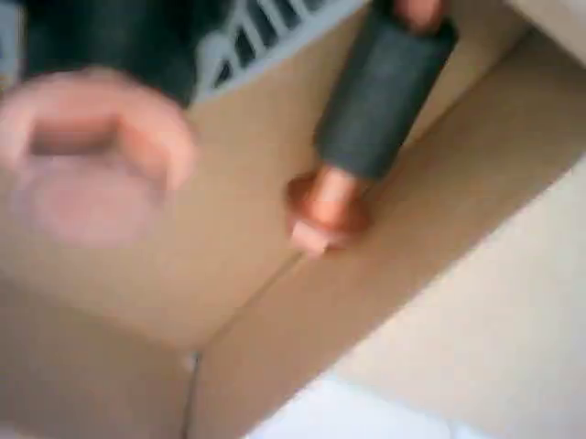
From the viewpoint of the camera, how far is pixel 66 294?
18.5 cm

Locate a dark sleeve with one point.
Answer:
(385, 91)

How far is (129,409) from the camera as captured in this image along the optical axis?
0.174 m

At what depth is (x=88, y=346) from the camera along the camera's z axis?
0.181m

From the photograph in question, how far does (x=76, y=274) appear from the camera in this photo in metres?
0.179

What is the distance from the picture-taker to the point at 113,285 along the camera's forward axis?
183mm
